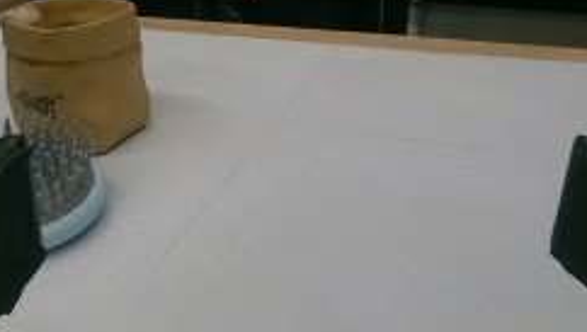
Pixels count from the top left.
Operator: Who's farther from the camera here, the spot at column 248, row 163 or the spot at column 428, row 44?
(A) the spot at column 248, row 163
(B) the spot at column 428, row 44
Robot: (B) the spot at column 428, row 44
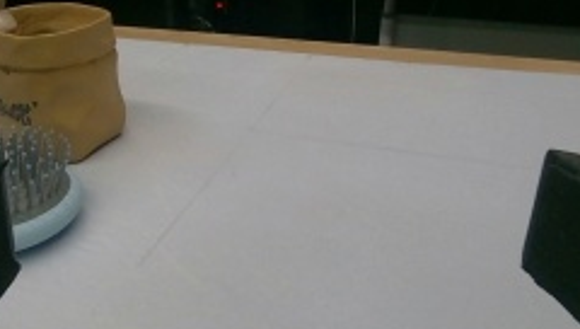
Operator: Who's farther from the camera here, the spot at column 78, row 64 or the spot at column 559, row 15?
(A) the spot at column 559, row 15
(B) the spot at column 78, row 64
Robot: (A) the spot at column 559, row 15
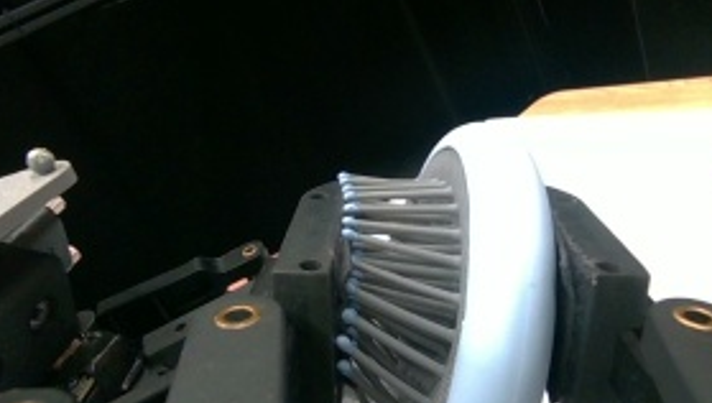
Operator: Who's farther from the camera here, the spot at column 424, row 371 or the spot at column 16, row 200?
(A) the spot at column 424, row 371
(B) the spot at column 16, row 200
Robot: (B) the spot at column 16, row 200
